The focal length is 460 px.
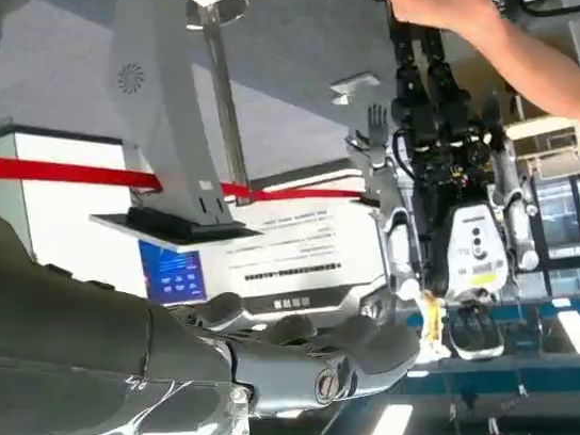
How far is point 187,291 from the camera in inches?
326.34

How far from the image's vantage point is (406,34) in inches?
79.64

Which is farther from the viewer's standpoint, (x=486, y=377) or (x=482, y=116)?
(x=486, y=377)

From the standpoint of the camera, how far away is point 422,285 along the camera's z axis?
196.2cm

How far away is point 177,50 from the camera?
1431mm

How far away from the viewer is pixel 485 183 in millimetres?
1996

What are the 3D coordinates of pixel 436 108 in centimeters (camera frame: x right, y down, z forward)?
(64.0, -47.8, 199.6)

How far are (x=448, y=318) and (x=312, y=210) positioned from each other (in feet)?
18.139

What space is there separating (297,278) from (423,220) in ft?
18.968

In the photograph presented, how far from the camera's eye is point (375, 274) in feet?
23.723

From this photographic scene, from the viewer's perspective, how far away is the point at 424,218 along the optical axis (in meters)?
1.995

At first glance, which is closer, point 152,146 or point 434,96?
point 152,146

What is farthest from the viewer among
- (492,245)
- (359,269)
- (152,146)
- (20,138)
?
(359,269)

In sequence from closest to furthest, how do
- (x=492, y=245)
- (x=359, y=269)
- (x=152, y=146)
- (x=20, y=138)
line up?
(x=152, y=146) → (x=492, y=245) → (x=20, y=138) → (x=359, y=269)

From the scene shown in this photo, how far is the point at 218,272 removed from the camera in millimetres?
8222

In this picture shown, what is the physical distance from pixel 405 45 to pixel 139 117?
4.115 ft

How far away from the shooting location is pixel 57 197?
125.03 inches

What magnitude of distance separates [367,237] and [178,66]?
20.067ft

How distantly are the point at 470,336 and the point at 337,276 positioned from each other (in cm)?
542.1

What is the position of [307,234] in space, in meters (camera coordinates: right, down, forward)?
(0.290, 0.271, 7.605)

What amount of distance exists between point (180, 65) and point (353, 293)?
6.288 m

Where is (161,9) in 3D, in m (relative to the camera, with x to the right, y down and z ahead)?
(-0.388, -0.630, 1.384)
